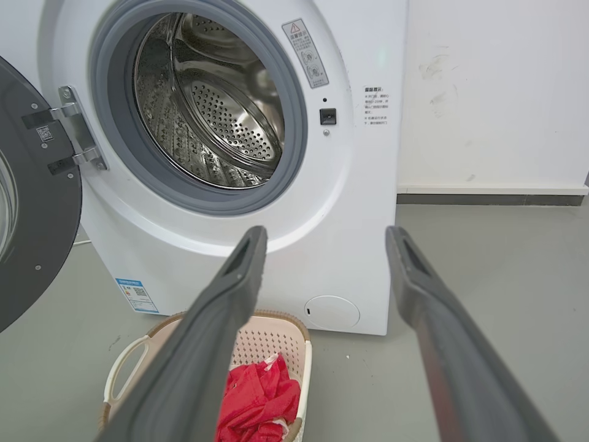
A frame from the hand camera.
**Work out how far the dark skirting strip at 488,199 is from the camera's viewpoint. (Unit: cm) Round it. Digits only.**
100

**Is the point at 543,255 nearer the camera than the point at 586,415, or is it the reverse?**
point at 586,415

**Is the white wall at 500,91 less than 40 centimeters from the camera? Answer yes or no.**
No.

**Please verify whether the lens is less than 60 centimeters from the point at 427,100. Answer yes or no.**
No.

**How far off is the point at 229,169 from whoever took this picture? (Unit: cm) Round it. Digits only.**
85

